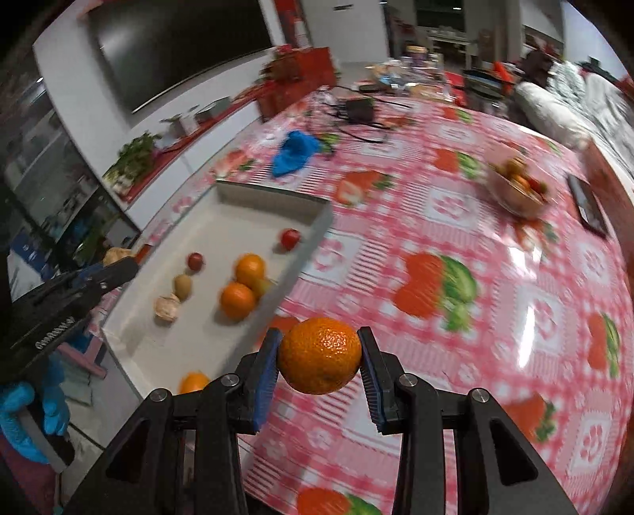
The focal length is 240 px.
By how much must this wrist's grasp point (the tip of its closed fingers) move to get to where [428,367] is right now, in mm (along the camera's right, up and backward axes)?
(90, -44, -51)

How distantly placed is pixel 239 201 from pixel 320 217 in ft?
0.537

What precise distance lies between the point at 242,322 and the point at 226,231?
0.144 m

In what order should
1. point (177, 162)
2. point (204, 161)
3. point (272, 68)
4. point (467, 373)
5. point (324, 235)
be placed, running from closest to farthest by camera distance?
point (467, 373)
point (324, 235)
point (177, 162)
point (204, 161)
point (272, 68)

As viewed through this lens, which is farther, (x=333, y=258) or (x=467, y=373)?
(x=333, y=258)

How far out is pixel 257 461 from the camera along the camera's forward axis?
15.7cm

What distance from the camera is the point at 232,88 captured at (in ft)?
5.839

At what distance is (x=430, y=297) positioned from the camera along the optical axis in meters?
0.214

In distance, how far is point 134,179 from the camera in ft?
4.001

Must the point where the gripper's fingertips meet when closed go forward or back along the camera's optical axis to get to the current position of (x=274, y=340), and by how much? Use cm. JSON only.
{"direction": "back", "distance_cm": 2.7}

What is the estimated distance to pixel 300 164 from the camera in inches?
14.49

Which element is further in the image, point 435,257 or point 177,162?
point 177,162

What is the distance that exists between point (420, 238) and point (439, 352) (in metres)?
0.127

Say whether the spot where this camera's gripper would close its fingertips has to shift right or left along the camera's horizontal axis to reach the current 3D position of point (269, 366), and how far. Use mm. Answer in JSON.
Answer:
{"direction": "left", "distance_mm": 20}

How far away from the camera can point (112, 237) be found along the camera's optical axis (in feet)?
3.568

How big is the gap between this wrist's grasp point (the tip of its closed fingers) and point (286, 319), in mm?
108

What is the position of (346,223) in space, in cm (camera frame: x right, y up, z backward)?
(3.1, 5.6, -28.6)

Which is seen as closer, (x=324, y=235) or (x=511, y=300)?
(x=511, y=300)

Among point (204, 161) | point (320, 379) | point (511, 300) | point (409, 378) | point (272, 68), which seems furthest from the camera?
point (272, 68)

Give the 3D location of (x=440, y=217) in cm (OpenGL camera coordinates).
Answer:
(14.5, 6.4, -26.5)

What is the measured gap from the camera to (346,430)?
164 mm

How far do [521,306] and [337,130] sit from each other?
443 mm

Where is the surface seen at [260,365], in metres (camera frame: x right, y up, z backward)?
(-0.022, -0.035, -0.084)

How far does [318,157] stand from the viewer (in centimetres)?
38.7

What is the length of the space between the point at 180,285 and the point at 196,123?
6.029 ft

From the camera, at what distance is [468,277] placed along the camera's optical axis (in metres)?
0.216

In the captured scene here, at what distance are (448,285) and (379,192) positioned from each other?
0.509 feet
